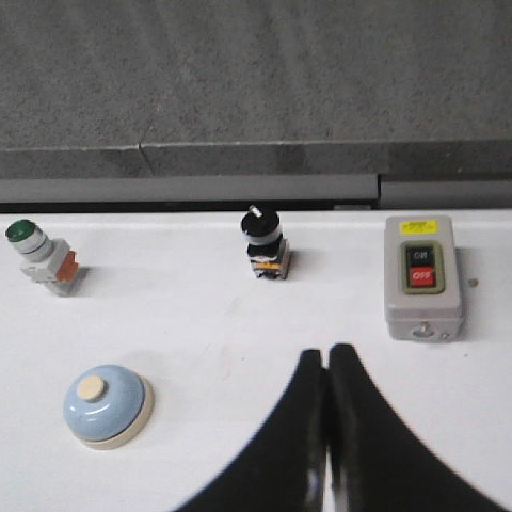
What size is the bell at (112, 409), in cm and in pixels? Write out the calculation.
Physical size ~ 6.3 cm
Endpoints: (73, 383), (141, 429)
Size in pixels = sqrt((141 - 73)**2 + (429 - 383)**2) = 82 px
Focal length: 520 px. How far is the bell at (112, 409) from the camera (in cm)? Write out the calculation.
Depth = focal length * physical size / size in pixels = 520 * 6.3 / 82 = 40.0 cm
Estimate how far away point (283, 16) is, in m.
0.617
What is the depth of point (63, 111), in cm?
53.9
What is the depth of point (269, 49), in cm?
56.7
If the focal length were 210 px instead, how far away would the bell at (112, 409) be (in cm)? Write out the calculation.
Depth = focal length * physical size / size in pixels = 210 * 6.3 / 82 = 16.1 cm
